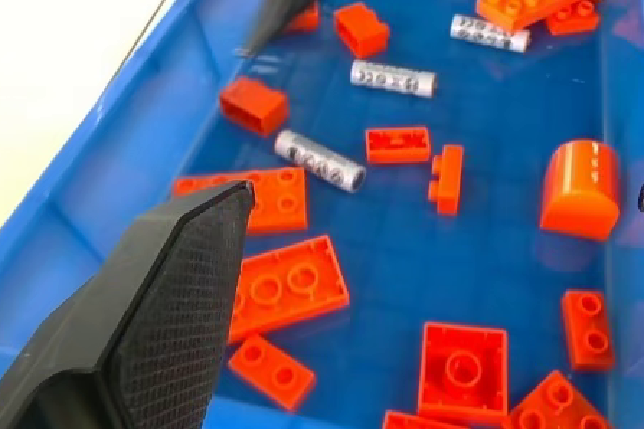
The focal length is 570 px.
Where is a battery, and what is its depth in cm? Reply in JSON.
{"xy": [298, 148], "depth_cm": 26.4}
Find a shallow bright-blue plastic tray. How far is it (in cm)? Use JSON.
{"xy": [480, 267], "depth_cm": 23.8}
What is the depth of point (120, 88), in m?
0.22
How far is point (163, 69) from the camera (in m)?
0.25
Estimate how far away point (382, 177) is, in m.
0.27
